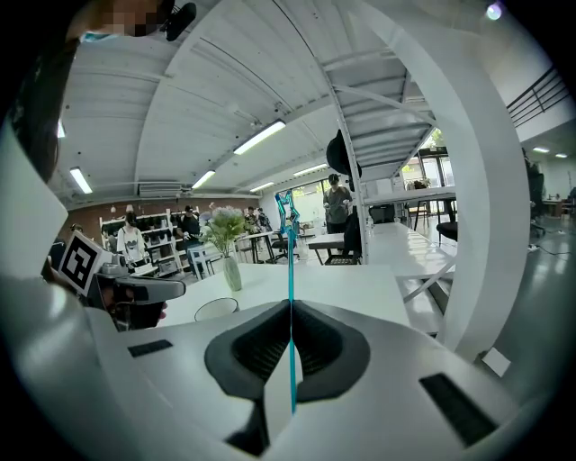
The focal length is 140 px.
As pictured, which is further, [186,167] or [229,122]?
[186,167]

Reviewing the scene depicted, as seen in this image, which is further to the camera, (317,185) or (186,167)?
(317,185)

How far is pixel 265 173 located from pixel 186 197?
3.140m

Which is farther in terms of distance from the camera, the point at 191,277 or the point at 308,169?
the point at 308,169

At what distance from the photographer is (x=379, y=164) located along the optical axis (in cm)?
139.7

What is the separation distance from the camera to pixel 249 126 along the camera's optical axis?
7.888ft

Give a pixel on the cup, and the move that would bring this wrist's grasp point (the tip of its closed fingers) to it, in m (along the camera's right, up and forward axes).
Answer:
[217, 309], offset (-0.132, -0.096, 0.116)

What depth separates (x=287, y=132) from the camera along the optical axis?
2893 millimetres

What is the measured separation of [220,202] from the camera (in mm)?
4955

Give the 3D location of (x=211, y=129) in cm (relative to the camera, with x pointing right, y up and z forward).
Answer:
(-158.5, 207.2, 213.2)

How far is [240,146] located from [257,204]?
10.492ft

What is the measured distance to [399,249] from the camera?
912 mm

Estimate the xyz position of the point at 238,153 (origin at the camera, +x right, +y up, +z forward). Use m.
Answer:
(-1.120, 1.731, 2.661)

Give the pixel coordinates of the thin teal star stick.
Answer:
(290,271)

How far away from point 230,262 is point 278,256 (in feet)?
10.710

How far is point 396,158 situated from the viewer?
1192mm

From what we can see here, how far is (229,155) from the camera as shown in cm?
319.0

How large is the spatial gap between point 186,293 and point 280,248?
298.8cm

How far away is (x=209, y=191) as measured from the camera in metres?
4.799
